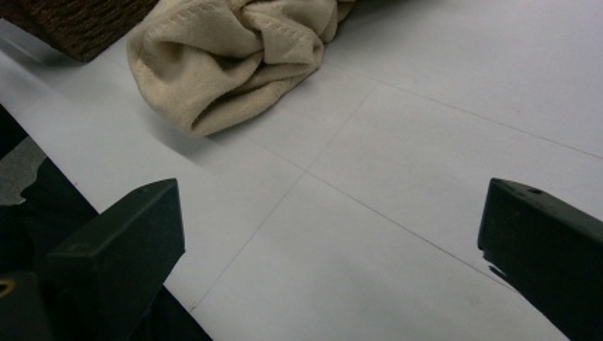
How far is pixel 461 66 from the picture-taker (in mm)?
226

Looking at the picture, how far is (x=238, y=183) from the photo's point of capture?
213 mm

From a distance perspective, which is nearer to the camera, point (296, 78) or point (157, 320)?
point (157, 320)

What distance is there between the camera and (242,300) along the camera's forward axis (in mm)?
172

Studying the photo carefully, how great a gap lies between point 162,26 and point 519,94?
24.0 cm

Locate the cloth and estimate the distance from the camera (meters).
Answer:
(229, 58), 0.223 meters

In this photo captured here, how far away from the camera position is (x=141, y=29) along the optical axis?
21.3 centimetres

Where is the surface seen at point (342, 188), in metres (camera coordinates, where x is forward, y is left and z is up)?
(0.195, -0.026, -0.011)

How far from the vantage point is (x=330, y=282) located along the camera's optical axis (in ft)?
0.548

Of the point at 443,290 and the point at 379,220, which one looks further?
the point at 379,220

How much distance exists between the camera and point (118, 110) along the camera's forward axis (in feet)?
0.925

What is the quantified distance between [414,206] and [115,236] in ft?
0.512

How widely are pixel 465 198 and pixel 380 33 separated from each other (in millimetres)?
161

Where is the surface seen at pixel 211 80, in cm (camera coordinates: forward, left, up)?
(21.0, 6.1, 6.1)

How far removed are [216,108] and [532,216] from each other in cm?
20.2

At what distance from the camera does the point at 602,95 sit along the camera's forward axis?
0.191 meters

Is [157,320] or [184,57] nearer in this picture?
[157,320]

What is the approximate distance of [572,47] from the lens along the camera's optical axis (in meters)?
0.215
